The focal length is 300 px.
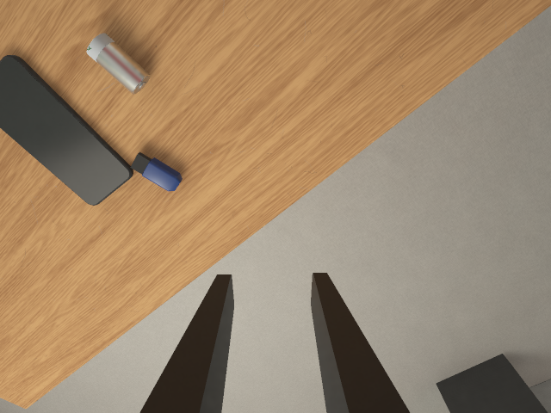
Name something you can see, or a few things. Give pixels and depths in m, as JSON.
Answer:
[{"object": "battery", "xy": [118, 63], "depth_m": 0.277}, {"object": "phone", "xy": [57, 134], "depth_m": 0.324}, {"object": "plug", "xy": [157, 172], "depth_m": 0.336}]

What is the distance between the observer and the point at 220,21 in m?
0.284

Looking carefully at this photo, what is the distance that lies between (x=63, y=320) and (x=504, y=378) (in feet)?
6.670

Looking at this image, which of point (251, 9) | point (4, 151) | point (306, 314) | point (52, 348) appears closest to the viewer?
point (251, 9)

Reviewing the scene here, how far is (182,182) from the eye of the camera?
0.360 metres

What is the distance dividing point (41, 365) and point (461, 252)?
1483 mm

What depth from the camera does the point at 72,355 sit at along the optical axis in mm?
505

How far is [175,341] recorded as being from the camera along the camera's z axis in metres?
1.594

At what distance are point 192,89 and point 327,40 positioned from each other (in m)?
0.145

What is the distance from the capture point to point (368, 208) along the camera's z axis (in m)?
1.230

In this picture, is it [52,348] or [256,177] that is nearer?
[256,177]

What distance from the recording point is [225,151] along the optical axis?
0.343 metres

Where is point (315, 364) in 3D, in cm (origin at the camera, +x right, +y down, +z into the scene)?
(22.7, 89.4, 169.2)

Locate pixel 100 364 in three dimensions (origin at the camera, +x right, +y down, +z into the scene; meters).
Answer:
(-0.984, 0.887, 1.679)

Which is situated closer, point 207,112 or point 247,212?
point 207,112

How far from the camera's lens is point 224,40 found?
0.291 meters

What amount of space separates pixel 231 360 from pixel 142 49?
1.712m

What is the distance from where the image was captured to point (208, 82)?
308 mm
